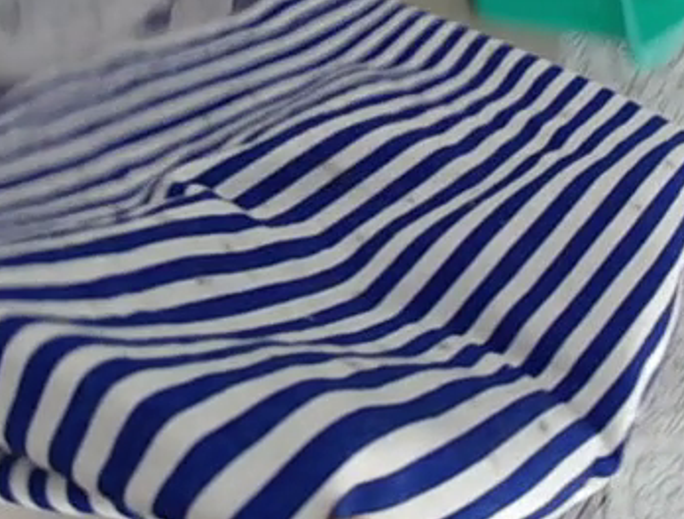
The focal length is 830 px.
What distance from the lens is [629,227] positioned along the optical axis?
7.08 inches

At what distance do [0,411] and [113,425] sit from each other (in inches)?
0.81

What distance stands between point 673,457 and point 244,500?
2.473ft

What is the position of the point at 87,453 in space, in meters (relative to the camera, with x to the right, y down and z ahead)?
(-0.030, 0.024, 0.096)

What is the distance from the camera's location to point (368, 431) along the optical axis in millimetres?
99

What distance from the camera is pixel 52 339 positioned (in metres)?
0.107

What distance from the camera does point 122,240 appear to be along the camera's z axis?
15.3cm

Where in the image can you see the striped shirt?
(260, 278)

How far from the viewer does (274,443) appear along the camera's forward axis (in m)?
0.093

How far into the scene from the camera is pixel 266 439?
93 millimetres

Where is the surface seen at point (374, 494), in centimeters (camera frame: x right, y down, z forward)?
(0.4, 2.7, 9.4)

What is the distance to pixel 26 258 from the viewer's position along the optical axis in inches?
5.29

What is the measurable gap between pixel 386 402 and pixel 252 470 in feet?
0.086

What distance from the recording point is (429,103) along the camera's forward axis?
0.229 meters

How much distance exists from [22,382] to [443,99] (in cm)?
15.8
